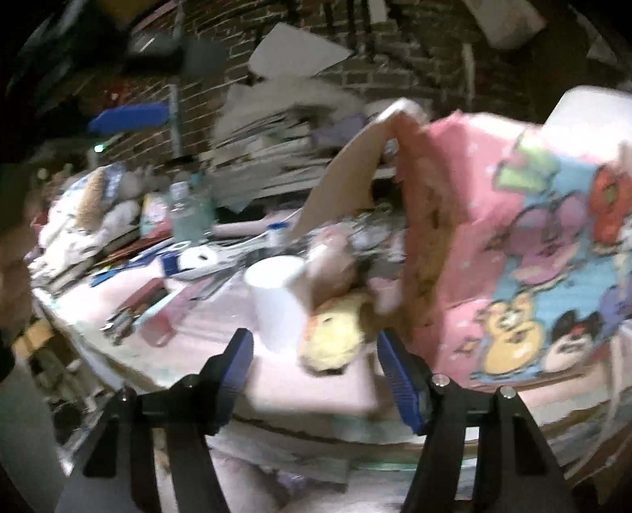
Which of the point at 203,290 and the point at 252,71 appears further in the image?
the point at 252,71

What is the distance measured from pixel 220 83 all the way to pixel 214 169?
447 millimetres

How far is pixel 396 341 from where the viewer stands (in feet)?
0.330

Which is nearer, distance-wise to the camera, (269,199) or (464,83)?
(269,199)

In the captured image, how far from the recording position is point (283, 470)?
0.585 feet

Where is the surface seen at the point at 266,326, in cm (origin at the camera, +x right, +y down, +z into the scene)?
(-3.1, 4.3, 14.5)

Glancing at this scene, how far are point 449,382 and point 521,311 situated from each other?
0.040 m

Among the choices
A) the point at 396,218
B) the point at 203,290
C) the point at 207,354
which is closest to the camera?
the point at 207,354

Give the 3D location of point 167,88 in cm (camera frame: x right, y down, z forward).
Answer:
(-59.3, -68.8, 67.9)

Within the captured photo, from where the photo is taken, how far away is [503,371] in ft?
0.245

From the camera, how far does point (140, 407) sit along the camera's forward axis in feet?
0.173

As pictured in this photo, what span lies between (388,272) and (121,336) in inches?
10.56

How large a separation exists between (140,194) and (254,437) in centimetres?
49.3

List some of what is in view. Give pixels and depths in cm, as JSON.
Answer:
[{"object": "yellow duck plush", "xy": [332, 337], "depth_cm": 12.3}, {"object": "pink cartoon-print box", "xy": [516, 257], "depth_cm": 6.3}, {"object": "white cup", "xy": [275, 297], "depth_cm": 13.3}]

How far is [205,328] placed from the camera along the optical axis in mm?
176

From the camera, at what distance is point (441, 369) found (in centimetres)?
8.8

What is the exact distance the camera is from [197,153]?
30.15 inches

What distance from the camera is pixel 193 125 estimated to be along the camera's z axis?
2.380ft
